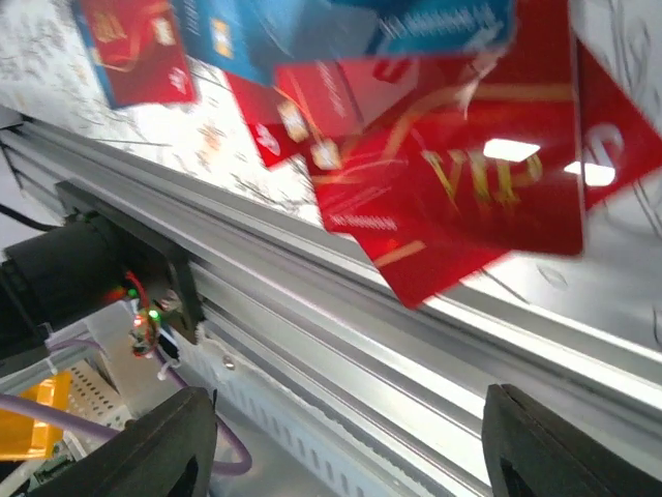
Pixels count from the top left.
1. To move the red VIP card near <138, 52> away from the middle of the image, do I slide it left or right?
left
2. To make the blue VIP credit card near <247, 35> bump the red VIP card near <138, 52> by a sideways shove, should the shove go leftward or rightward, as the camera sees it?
leftward
